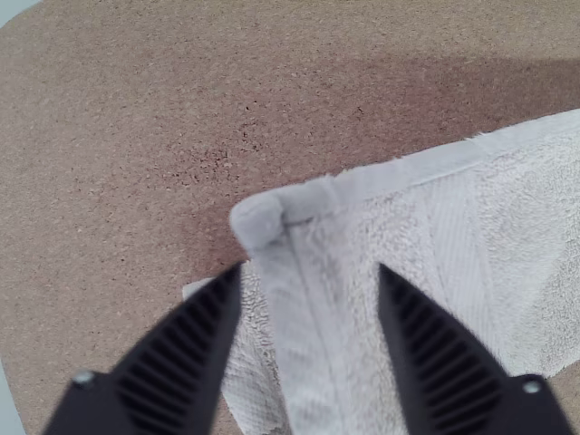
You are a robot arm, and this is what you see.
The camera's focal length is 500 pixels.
I'm wondering how far the spot at pixel [52, 241] is from the spot at pixel [287, 145]. Measure in centimeters.
11.0
I'm wondering how far the spot at pixel [255, 162] is from the spot at pixel [266, 388]. Measure in centimeters.
8.8
I'm wondering how far the spot at pixel [330, 224] is from the spot at pixel [515, 24]. Measure in centimeters.
14.3
depth of the spot at pixel [330, 224]
Measure in centimeters.
15.2
Verify: the spot at pixel [255, 162] has smaller depth from the camera than the spot at pixel [266, 388]. Return a boolean.
False
